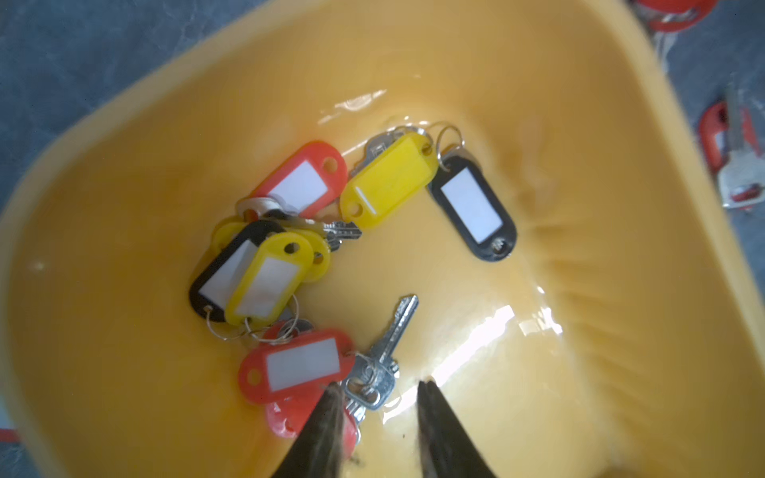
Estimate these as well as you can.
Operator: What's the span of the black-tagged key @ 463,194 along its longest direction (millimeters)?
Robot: 50
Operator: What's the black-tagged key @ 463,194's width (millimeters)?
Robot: 22
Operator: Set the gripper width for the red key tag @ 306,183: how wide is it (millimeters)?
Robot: 31
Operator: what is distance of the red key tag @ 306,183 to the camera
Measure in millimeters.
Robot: 108
